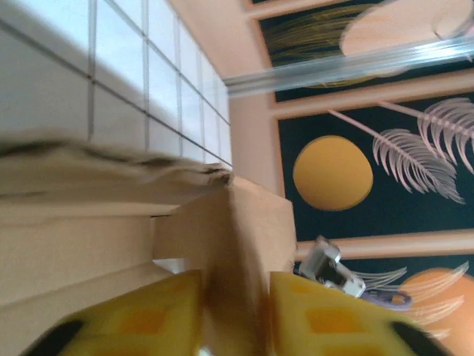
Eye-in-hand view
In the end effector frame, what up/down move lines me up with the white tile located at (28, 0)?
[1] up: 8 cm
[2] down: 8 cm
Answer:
[1] up: 8 cm
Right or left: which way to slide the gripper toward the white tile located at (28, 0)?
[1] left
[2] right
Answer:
[1] left
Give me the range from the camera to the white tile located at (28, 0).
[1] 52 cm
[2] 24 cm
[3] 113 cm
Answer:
[2] 24 cm
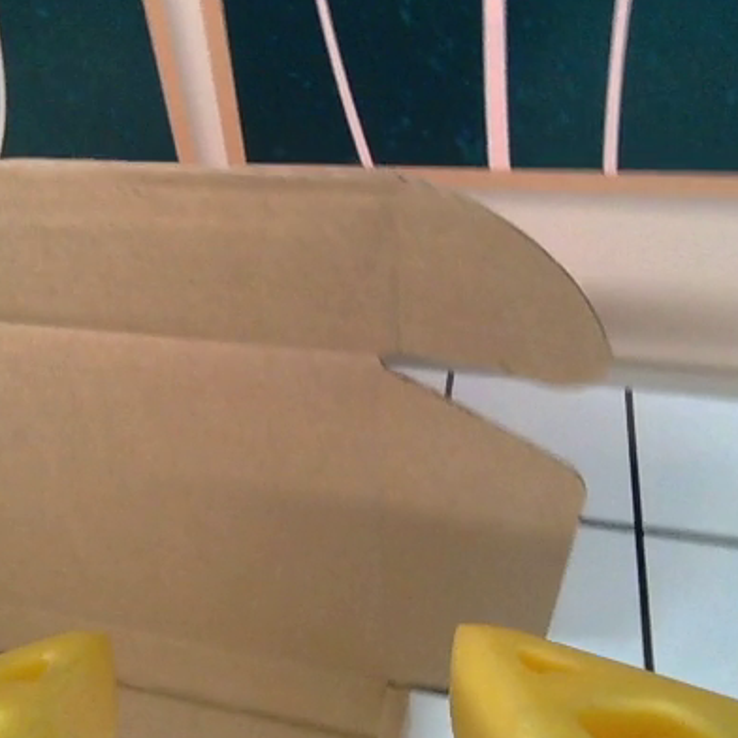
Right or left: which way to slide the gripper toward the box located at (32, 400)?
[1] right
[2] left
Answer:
[2] left
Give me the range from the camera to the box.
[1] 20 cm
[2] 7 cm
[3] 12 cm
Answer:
[1] 20 cm
